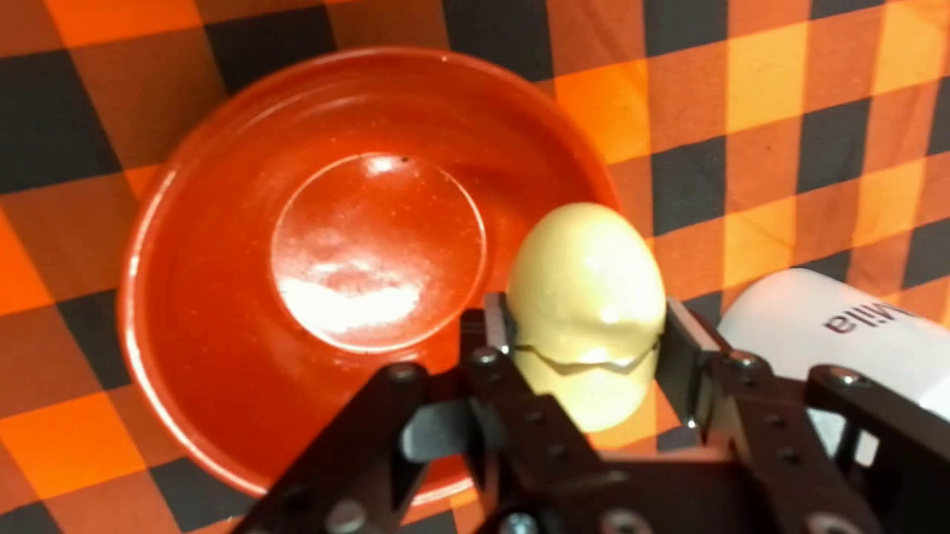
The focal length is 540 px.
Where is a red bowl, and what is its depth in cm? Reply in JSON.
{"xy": [347, 201], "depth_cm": 21.7}
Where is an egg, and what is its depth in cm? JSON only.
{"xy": [585, 282], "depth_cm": 14.0}
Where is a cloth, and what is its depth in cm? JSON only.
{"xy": [760, 108], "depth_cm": 25.1}
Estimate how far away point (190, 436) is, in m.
0.181
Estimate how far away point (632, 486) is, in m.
0.080
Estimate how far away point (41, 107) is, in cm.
17.8
